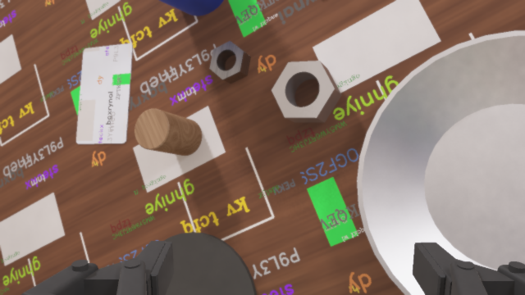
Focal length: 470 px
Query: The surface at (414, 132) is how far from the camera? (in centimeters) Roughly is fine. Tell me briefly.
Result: About 29 centimeters from the camera.
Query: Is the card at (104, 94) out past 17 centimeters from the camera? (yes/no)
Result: Yes
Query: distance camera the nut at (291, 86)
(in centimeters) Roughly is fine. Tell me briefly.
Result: Around 33 centimeters.
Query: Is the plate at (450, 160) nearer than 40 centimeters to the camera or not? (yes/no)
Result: Yes
